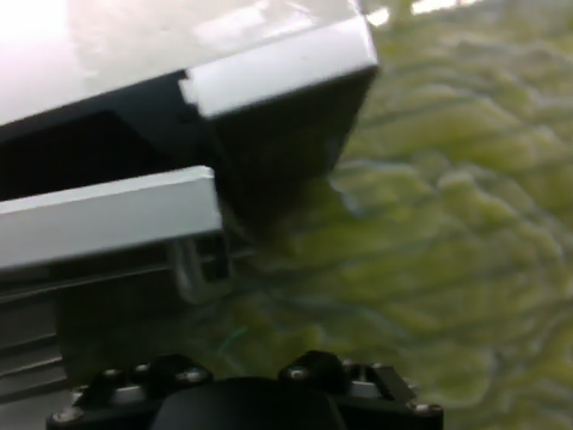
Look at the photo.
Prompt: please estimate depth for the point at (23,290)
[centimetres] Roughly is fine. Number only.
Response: 48

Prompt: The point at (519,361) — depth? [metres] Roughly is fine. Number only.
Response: 0.47

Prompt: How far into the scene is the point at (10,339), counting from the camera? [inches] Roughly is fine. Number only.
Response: 19

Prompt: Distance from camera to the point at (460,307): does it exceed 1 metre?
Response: no

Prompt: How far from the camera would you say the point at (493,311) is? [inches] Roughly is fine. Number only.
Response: 19

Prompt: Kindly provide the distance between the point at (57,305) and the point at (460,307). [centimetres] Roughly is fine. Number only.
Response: 36

